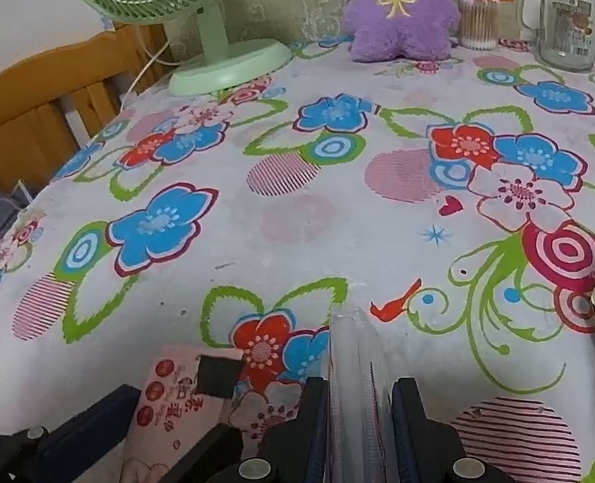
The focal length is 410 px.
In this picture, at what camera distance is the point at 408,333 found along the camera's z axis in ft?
0.56

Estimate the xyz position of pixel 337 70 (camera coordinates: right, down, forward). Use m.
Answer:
(0.041, -0.201, 0.447)

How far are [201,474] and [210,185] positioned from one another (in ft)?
0.76

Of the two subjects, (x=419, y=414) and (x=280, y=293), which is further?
(x=280, y=293)

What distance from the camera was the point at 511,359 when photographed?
148mm

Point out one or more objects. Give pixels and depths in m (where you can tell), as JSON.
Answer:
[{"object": "wipes pack", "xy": [177, 403], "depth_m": 0.137}, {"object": "clear plastic packet", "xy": [357, 470]}]

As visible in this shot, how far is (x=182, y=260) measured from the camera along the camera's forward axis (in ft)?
0.80

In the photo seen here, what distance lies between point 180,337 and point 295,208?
0.11 metres

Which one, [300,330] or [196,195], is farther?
[196,195]

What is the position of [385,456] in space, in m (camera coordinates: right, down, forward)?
(0.025, 0.064, 0.107)

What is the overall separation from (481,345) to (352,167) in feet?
0.52

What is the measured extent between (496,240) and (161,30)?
64.2 cm

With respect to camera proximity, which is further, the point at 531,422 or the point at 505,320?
the point at 505,320

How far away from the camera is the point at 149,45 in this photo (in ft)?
1.94

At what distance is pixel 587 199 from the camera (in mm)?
211

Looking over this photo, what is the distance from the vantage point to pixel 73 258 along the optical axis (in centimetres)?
27.6

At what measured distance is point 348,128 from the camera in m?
0.32

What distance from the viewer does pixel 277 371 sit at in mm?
172
